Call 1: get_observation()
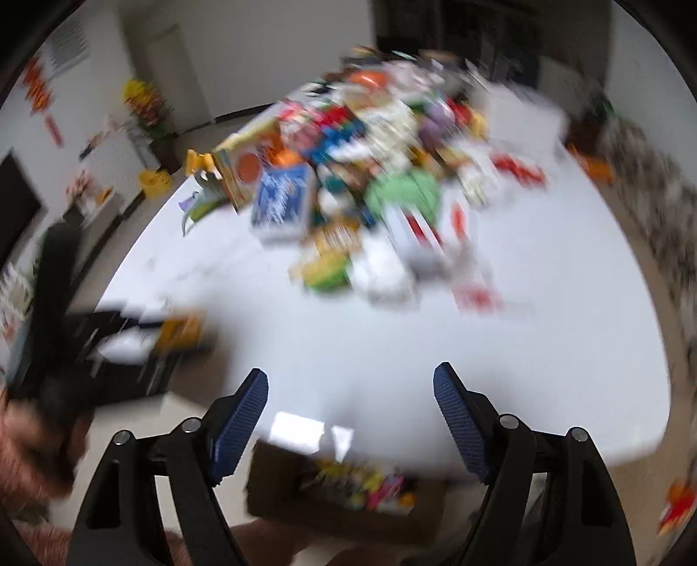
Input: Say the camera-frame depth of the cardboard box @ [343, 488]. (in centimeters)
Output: 67.4
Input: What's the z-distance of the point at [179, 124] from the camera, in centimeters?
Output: 280.5
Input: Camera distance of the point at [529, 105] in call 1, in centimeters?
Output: 28.6
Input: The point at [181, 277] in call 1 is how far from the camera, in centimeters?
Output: 27.3
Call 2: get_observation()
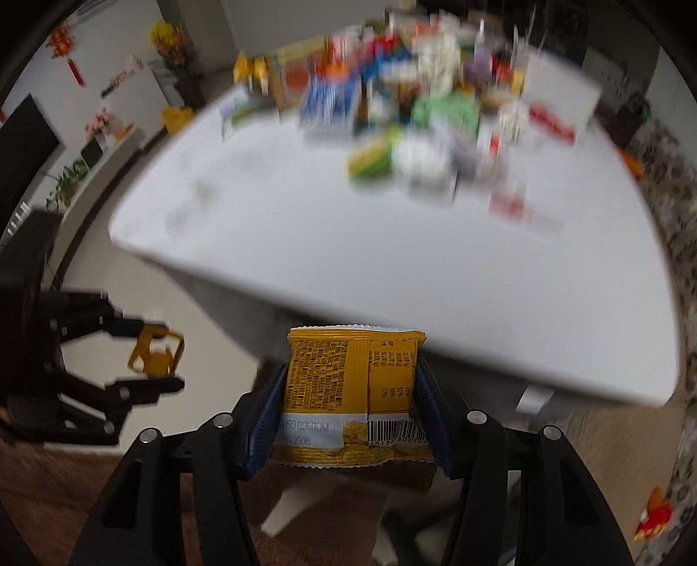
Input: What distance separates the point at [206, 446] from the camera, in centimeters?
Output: 6.0
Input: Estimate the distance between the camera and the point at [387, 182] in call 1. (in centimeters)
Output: 24.3
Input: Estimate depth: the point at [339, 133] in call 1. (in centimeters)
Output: 26.1
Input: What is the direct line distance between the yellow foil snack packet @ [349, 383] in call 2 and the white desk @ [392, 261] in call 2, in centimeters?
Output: 10.9
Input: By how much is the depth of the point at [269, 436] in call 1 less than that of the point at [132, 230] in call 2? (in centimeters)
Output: 6.3
